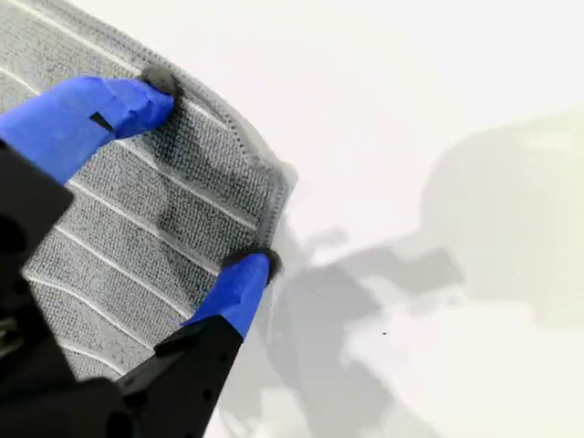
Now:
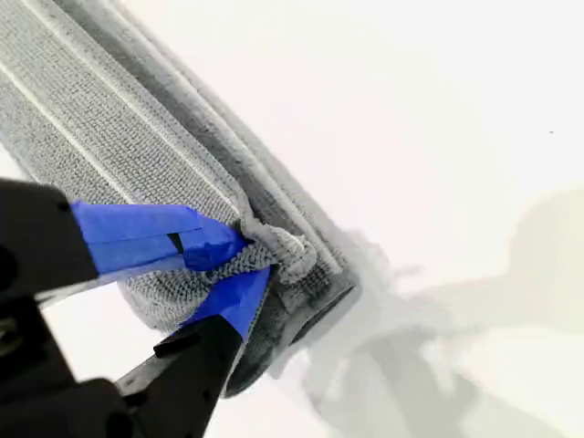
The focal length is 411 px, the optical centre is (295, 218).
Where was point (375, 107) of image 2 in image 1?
hidden
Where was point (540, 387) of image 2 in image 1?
out of view
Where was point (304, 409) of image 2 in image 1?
out of view
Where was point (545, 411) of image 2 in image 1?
out of view
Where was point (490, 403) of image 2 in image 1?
out of view
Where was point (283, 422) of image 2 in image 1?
out of view
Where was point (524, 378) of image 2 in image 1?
out of view
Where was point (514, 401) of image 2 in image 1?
out of view
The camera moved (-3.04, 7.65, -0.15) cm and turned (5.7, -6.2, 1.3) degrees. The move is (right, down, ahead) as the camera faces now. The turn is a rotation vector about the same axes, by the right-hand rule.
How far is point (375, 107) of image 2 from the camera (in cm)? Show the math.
Same point in image 1: hidden, so can't triangulate
Estimated depth ≈ 15.4 cm
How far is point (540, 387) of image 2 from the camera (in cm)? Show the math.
Same point in image 1: out of view, so can't triangulate
Estimated depth ≈ 15.3 cm
